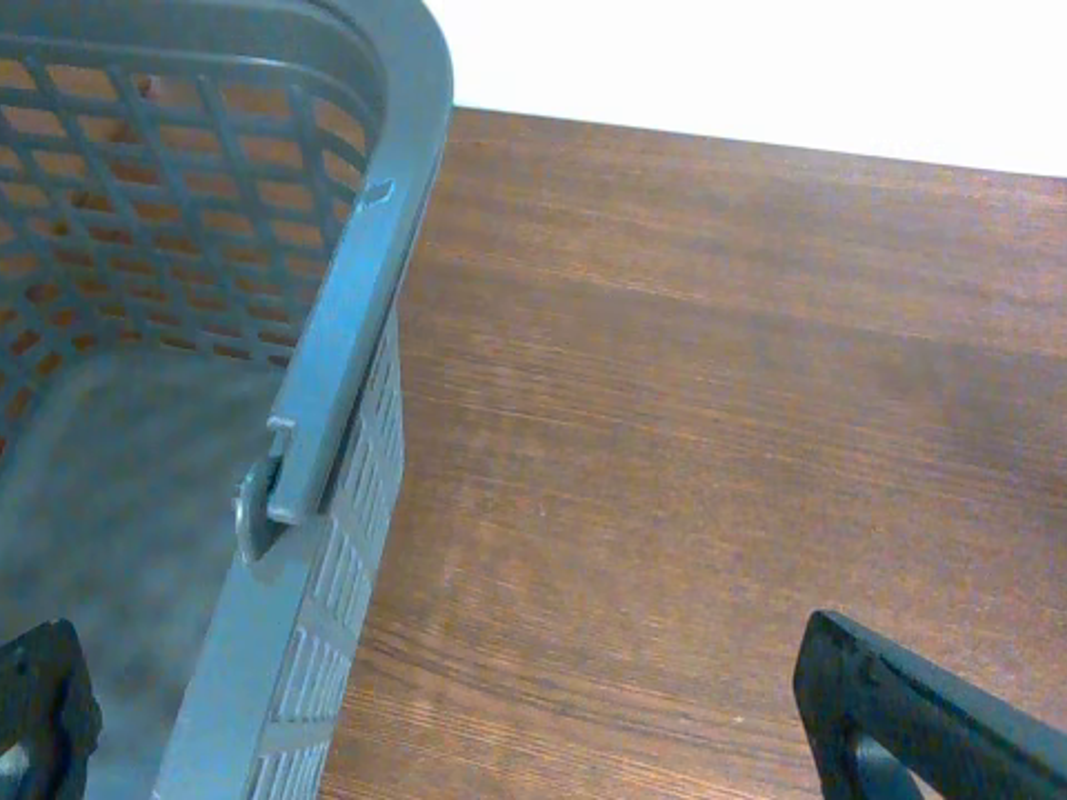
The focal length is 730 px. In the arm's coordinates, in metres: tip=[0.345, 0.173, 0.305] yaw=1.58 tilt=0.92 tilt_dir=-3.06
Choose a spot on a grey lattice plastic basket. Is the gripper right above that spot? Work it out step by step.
Grey lattice plastic basket: pixel (56, 181)
Going straight down, the gripper lands at: (501, 736)
Offset right in the image ≈ -0.198 m
Offset up in the image ≈ 0.231 m
Image right, in the arm's axes = (cos(yaw), sin(yaw)) = (cos(1.58), sin(1.58)) = (-0.009, 1.000)
Image up, in the arm's axes = (-sin(yaw), cos(yaw)) = (-1.000, -0.009)
Move = offset right × image right + offset up × image up = -0.198 × (-0.009, 1.000) + 0.231 × (-1.000, -0.009) = (-0.229, -0.200) m
Goal = tip + move = (0.345, 0.173) + (-0.229, -0.200) = (0.116, -0.027) m
Distance to move = √((-0.229)² + (-0.200)²) = 0.304 m
Lined up (within 0.02 m)? 0.304 ≥ 0.02, so no
